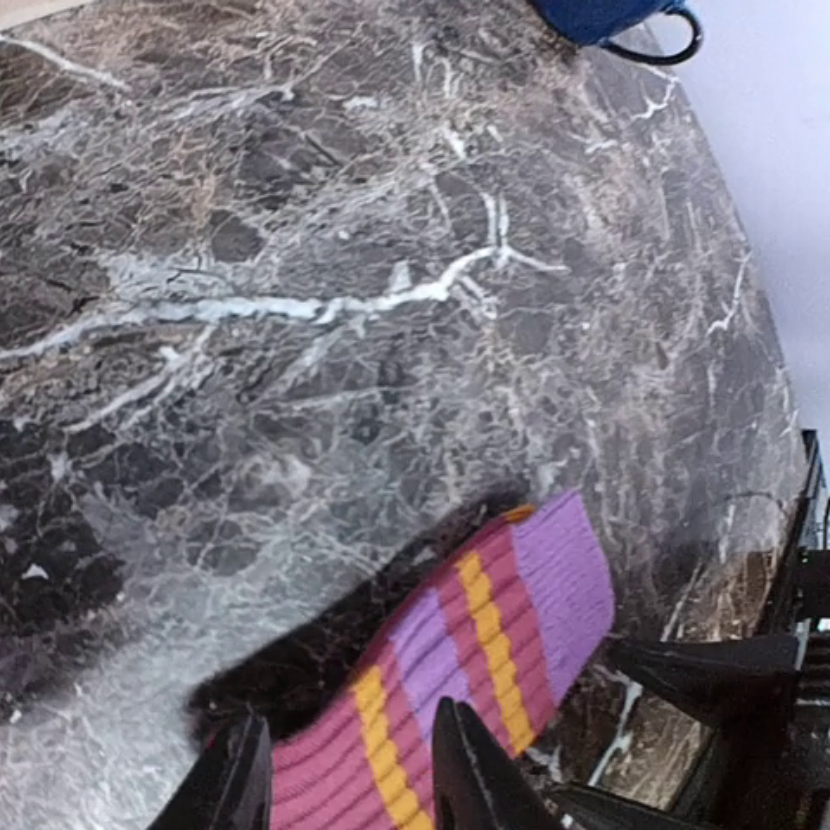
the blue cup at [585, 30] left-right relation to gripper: Right.
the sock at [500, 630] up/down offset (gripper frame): 5.1 centimetres down.
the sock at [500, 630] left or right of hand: Right.
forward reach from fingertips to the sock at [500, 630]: 7.4 centimetres.
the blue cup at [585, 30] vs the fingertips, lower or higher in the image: Higher.
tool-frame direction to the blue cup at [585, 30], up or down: Up.
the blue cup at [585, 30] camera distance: 28.4 centimetres.
